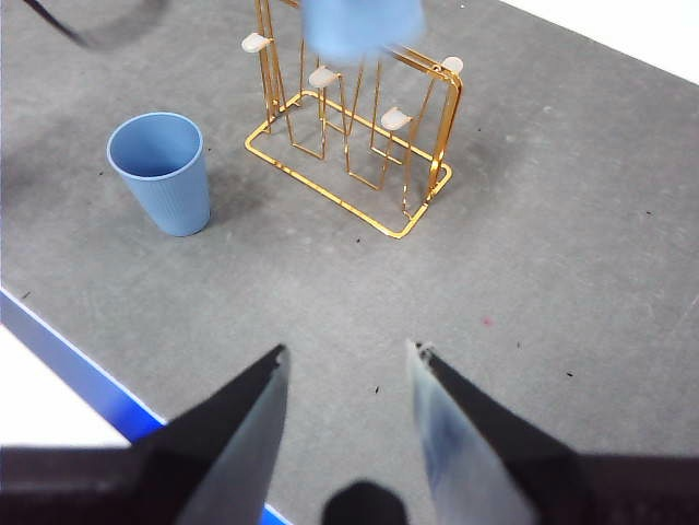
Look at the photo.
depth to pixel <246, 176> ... 57.0 cm
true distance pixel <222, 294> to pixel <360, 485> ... 22.0 cm
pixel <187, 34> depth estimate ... 69.3 cm
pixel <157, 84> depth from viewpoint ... 63.7 cm
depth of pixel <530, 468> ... 6.9 cm
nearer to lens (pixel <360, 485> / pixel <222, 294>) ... pixel <360, 485>
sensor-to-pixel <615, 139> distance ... 64.1 cm
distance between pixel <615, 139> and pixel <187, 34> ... 59.6 cm
